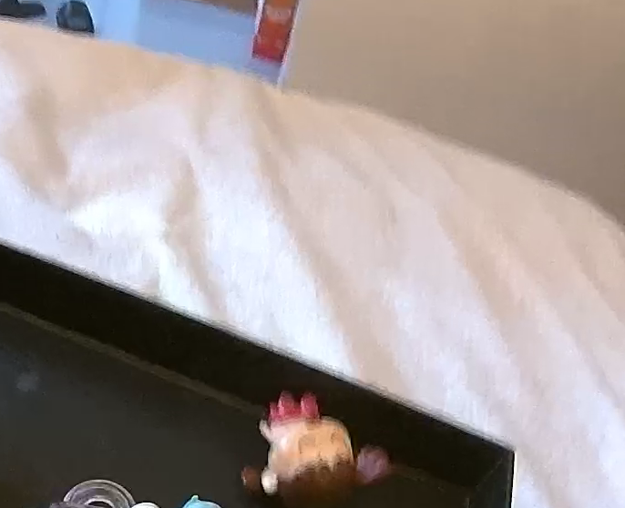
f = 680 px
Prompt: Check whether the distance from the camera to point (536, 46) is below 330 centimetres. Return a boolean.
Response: true

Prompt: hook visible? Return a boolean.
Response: false

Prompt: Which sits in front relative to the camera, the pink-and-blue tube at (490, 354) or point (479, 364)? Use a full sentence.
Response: I don't see the pink-and-blue tube anywhere in the frame.

